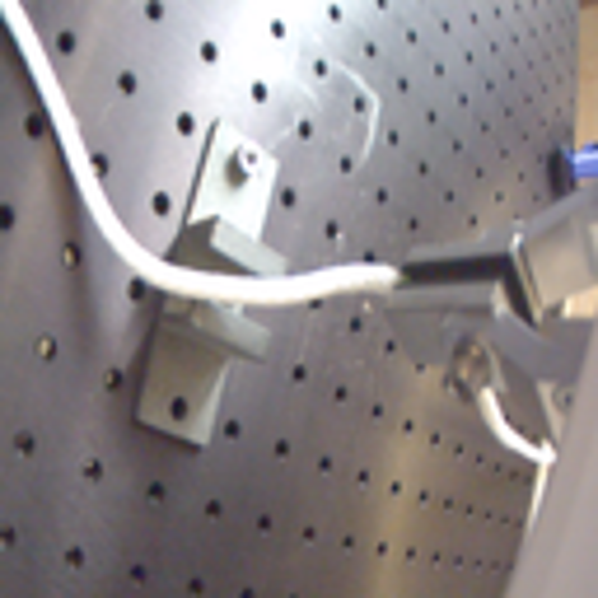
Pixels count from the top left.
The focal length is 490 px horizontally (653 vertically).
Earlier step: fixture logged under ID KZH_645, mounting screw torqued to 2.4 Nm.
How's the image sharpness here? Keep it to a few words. Soft and slightly blurry
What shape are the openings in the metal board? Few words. Small round holes
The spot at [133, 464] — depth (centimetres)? 16.5
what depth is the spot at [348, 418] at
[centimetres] 22.6
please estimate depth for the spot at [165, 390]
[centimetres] 16.8
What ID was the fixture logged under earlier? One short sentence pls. The fixture was logged under ID KZH_645.
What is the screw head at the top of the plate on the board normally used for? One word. Fastening
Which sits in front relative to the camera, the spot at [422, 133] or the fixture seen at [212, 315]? fixture seen at [212, 315]
